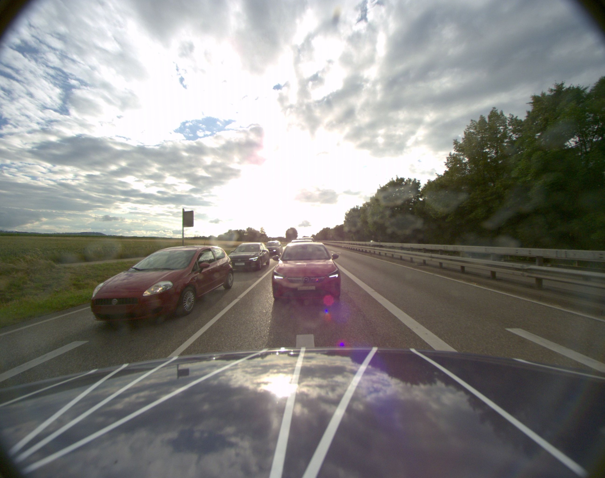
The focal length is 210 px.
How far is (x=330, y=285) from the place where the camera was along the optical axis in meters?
4.80

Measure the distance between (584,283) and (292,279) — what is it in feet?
19.5

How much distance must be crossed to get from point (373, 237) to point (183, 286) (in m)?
49.8

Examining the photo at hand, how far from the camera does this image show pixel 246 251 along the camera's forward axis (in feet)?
44.9

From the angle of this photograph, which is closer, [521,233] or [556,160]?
[556,160]

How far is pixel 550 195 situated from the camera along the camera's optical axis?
1331cm

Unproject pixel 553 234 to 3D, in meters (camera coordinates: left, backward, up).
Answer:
(-18.63, -15.85, 0.51)

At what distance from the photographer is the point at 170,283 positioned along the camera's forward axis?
4.31m

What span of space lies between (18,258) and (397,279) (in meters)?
18.4

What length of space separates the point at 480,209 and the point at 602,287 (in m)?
18.2

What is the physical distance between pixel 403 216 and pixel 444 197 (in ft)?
52.8

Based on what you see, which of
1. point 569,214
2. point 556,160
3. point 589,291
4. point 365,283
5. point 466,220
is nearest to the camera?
point 589,291

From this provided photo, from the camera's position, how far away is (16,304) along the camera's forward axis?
22.1 feet

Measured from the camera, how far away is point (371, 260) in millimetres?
15695

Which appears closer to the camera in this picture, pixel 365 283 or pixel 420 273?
pixel 365 283

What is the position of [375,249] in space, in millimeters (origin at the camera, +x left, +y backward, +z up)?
(-5836, -17323, -693)

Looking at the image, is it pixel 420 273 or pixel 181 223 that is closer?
pixel 420 273

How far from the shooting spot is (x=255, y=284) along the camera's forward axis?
8.13m

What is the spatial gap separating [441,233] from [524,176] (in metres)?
12.5

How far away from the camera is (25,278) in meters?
8.04

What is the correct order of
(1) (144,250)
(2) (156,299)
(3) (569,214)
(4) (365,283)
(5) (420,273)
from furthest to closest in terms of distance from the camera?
1. (1) (144,250)
2. (3) (569,214)
3. (5) (420,273)
4. (4) (365,283)
5. (2) (156,299)

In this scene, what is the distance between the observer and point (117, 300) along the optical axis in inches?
147

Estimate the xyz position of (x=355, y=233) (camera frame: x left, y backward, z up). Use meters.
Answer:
(-18.28, -74.52, 2.90)
